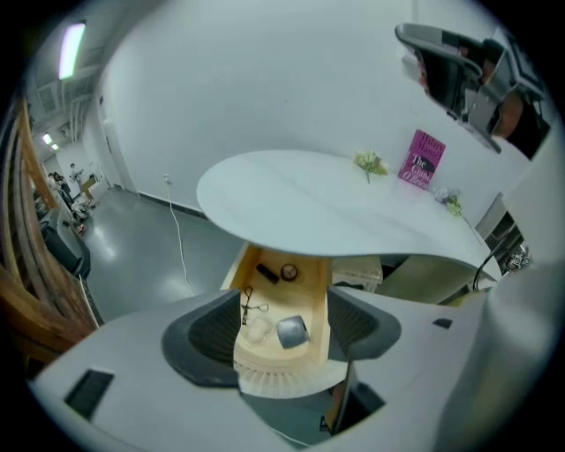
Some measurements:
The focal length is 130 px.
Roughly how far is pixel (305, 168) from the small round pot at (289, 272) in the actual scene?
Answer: Close to 31.6 cm.
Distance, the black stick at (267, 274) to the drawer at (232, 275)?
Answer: The distance is about 11.7 cm.
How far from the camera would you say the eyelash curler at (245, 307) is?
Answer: Somewhere near 30.4 cm.
